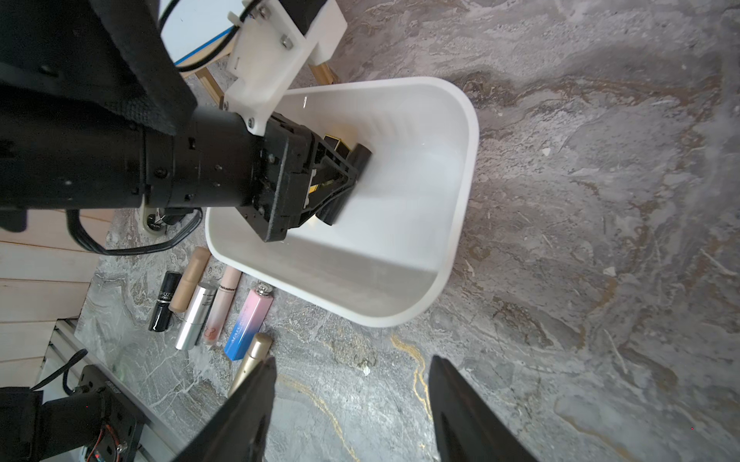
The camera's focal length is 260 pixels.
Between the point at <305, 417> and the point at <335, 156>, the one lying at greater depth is the point at <305, 417>.
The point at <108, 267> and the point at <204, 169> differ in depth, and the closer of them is the point at <204, 169>.
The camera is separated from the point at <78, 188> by eleven centimetres.
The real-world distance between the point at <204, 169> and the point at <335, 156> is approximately nine centimetres.
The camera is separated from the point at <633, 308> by fifteen centimetres.
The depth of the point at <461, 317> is twenty centimetres.
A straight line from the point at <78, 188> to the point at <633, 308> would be twenty-nine centimetres long.
